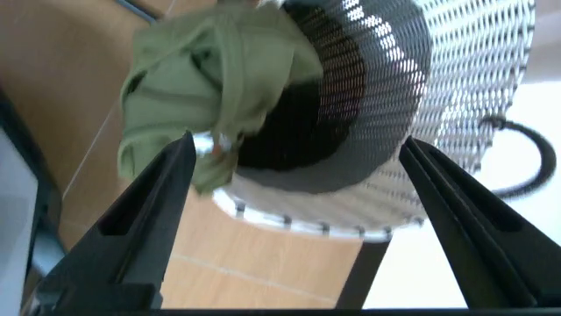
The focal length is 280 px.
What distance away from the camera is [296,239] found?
0.793 metres

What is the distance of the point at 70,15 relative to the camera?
506mm

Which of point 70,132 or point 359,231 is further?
point 70,132

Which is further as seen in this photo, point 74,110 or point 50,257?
point 74,110

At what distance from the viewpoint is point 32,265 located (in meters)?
0.361

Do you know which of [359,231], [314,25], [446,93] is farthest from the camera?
[314,25]

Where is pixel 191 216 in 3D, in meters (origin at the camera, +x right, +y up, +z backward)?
(-0.208, -0.132, -0.653)

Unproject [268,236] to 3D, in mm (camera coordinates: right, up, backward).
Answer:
(-34, -205, -749)

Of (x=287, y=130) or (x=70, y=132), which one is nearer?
(x=70, y=132)

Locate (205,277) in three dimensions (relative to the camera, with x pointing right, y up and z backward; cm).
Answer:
(-18.8, -29.3, -69.6)

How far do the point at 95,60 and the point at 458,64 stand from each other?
67.0cm

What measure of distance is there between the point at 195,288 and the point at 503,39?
795mm

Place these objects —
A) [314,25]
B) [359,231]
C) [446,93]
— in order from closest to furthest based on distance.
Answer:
[359,231], [446,93], [314,25]

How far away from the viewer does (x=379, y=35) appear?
609 millimetres

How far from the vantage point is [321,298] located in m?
0.865

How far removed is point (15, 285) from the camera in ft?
1.097

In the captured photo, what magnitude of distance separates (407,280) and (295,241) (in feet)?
1.039

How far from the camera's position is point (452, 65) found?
0.496m

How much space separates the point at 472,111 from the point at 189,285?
0.688 metres

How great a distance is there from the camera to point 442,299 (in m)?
0.673

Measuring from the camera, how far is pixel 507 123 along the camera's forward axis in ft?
1.234

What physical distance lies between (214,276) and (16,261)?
0.434m

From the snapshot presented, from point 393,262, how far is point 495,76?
575 mm
